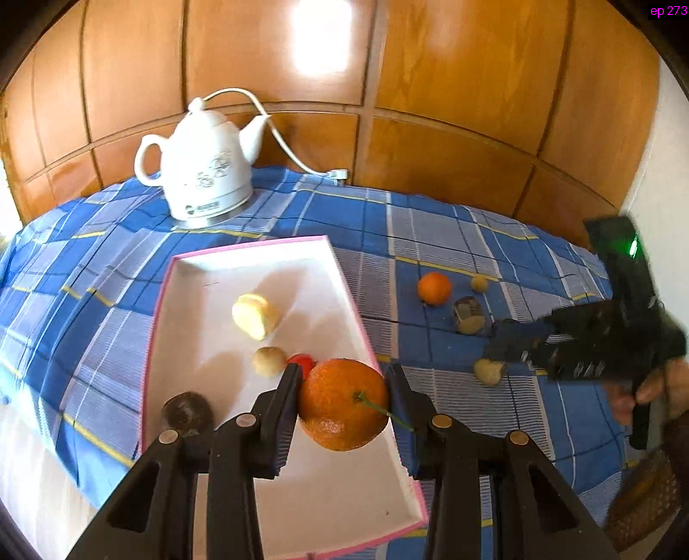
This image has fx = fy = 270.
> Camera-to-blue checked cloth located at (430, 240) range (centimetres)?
38.9 cm
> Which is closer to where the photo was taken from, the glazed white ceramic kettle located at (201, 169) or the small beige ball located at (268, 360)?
The small beige ball
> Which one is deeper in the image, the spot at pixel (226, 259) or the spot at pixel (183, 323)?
The spot at pixel (226, 259)
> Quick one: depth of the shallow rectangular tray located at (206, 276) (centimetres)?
28.5 cm
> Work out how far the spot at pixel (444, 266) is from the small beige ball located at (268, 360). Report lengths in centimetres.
27.0 cm
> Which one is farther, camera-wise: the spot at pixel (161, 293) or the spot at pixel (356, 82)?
The spot at pixel (356, 82)
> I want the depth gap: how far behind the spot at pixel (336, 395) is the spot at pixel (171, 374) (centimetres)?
10.5 cm
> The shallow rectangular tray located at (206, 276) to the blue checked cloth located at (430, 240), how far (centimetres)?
32.2 cm
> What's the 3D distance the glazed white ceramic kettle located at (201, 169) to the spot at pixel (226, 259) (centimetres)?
15.0 cm
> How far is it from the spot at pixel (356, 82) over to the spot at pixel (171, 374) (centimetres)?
52.0 cm
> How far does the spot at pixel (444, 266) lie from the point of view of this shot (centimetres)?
35.2 cm
